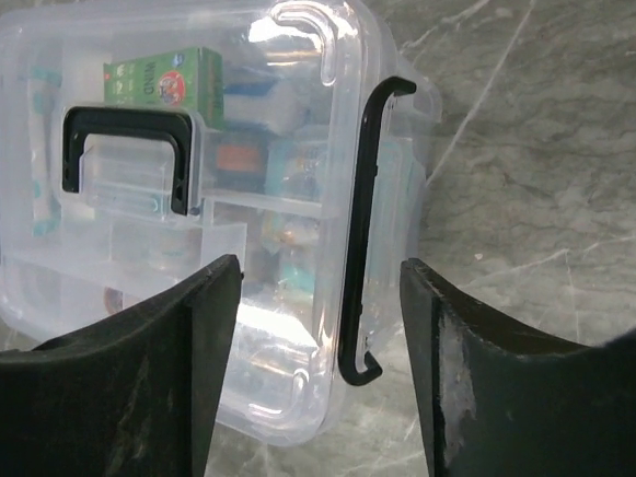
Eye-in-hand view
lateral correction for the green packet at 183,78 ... left
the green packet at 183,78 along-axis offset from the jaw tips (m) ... 0.069
